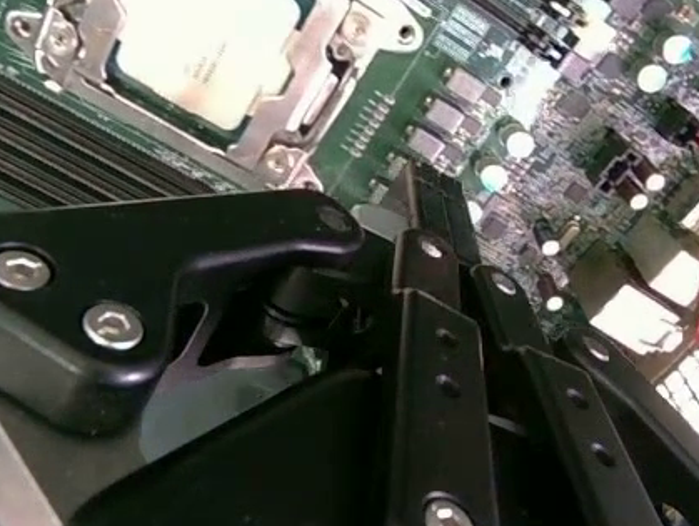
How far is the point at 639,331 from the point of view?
19.7 cm

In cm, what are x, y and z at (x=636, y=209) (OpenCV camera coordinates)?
(9.2, -1.7, 20.8)

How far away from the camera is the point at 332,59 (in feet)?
0.60

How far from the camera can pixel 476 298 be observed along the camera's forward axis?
0.12 meters

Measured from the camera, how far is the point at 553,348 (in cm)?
11.9

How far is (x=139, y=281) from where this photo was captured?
0.08m

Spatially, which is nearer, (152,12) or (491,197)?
(152,12)

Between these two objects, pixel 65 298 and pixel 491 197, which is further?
pixel 491 197

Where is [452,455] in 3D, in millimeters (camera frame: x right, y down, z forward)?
(11, 21, 73)

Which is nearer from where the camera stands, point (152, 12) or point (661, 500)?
point (661, 500)

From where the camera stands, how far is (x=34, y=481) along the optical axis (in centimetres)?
6.6

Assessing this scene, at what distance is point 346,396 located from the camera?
0.277 feet

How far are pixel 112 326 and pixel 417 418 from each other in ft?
0.12

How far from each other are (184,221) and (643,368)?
16.3cm

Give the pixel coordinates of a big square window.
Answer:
[314, 75]

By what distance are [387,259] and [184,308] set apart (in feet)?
0.13

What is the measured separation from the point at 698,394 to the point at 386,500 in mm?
151

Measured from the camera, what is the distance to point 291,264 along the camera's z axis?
0.11m
